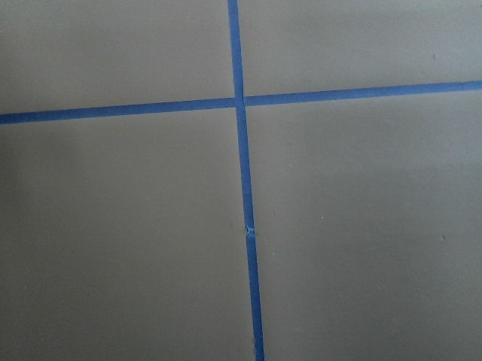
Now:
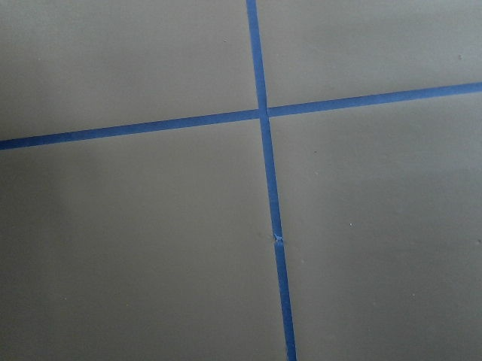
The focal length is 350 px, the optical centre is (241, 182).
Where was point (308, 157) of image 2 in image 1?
[283, 149]
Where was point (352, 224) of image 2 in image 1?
[323, 217]
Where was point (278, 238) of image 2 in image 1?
[250, 230]
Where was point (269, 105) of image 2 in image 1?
[245, 94]
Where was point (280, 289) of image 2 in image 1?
[250, 280]
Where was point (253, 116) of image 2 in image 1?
[229, 105]
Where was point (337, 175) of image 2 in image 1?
[310, 168]
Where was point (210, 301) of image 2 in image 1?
[178, 292]
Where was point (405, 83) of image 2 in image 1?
[381, 79]
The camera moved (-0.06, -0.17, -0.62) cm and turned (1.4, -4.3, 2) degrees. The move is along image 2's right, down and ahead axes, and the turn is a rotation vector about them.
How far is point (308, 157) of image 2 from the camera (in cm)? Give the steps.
Same point in image 1: (283, 149)
Lens distortion: small
Without the rotation = (283, 149) rotated by (-1.4, 4.3, -2) degrees = (309, 155)
Shift in y = 155 - 157 = -2 px, too small to triangulate
Estimated depth ~ 35.8 cm
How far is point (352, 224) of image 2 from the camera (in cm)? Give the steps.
Same point in image 1: (323, 217)
Lens distortion: small
Without the rotation = (323, 217) rotated by (-1.4, 4.3, -2) degrees = (353, 223)
Shift in x = 353 - 352 = 1 px, too small to triangulate
Estimated depth ~ 36.0 cm
